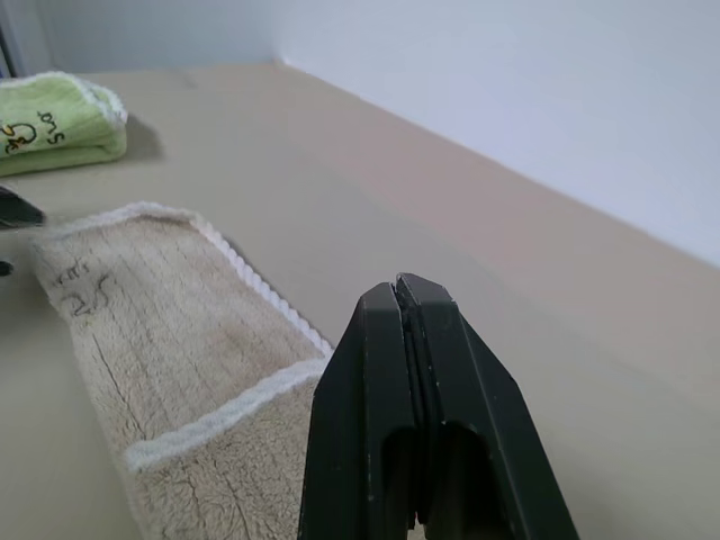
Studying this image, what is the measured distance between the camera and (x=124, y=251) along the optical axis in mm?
284

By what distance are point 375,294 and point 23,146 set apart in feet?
1.296

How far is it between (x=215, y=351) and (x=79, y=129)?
0.275m

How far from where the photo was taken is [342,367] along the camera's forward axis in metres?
0.067

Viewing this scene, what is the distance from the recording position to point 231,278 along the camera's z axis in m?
0.276

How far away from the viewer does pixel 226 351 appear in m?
0.224

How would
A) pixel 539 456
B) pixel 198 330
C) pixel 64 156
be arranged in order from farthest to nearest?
pixel 64 156 → pixel 198 330 → pixel 539 456

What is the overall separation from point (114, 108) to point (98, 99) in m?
0.017

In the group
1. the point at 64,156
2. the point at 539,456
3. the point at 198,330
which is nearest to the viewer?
the point at 539,456

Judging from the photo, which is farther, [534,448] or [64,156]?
[64,156]

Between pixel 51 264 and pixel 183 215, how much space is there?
0.303ft

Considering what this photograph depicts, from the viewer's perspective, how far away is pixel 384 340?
6.9cm

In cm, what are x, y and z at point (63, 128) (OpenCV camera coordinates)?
(-24.3, -11.7, 36.7)

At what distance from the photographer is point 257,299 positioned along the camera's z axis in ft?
0.862

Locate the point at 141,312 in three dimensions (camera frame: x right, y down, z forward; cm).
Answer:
(-11.6, 2.3, 23.9)

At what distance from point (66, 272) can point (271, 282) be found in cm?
11.8

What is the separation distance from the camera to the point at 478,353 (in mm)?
67

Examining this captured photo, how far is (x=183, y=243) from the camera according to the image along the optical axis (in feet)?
0.986

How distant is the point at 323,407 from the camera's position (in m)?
0.062

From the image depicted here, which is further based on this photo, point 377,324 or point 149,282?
point 149,282

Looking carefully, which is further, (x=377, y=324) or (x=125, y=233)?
(x=125, y=233)

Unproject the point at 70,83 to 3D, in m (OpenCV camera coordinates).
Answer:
(-0.278, -0.181, 0.429)
